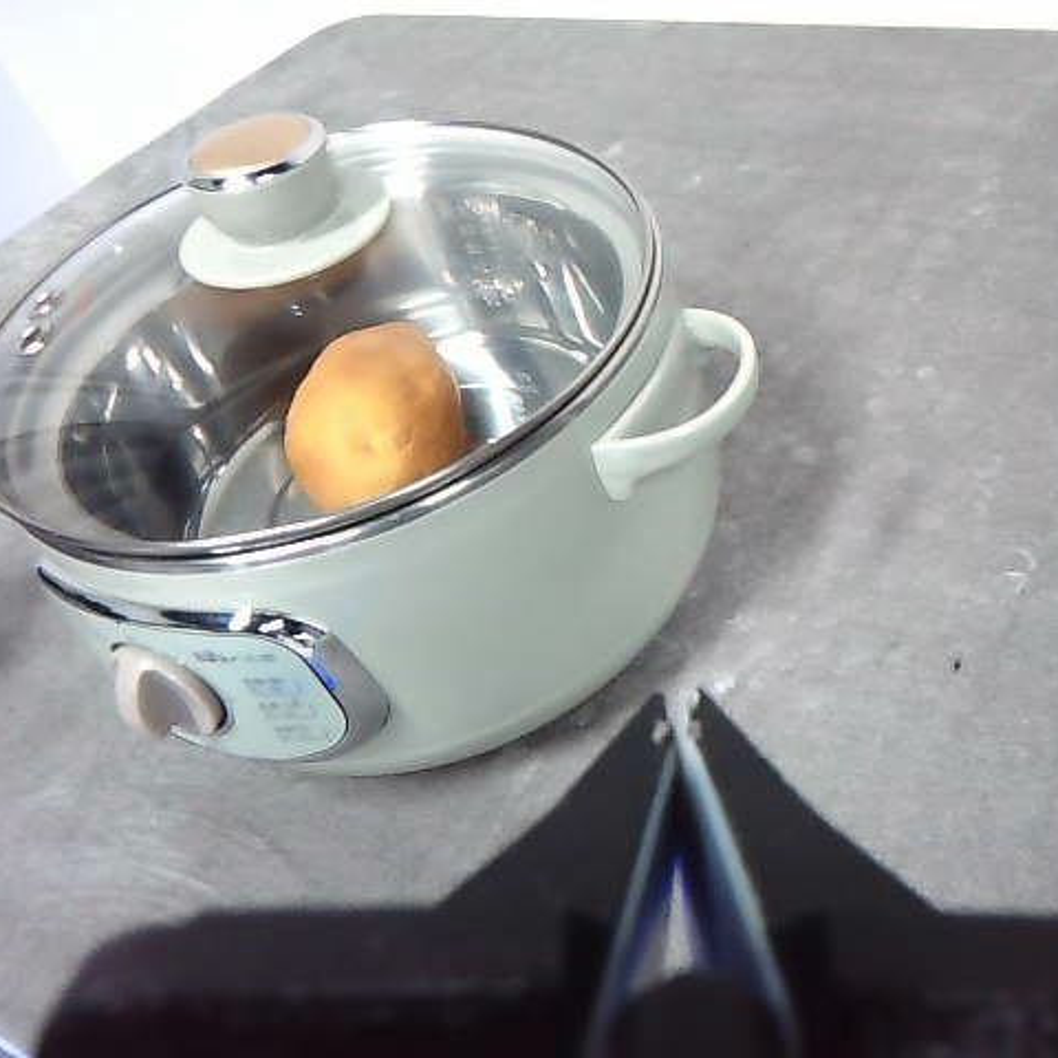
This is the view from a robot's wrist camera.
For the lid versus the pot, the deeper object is the lid.
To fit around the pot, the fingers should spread 8.9 inches.
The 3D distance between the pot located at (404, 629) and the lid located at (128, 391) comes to 7.2 inches.
